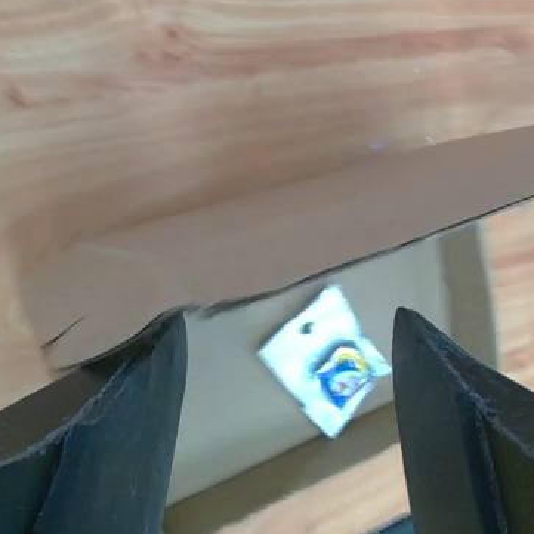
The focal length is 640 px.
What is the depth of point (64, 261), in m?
0.280
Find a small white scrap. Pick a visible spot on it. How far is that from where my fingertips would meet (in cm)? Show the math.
Where the fingertips would meet: at (287, 321), depth: about 14.9 cm
Small white scrap: at (323, 358), depth: about 33.3 cm
Forward = object depth - fingertip depth = 33.3 - 14.9 = 18.4 cm
Right of the fingertips: about 1.7 cm
Down from the fingertips: about 4.1 cm
Straight-line distance = sqrt(forward^2 + right^2 + down^2) = sqrt(18.4^2 + 1.7^2 + 4.1^2) = 18.9 cm
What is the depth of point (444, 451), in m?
0.101
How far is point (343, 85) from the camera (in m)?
0.349
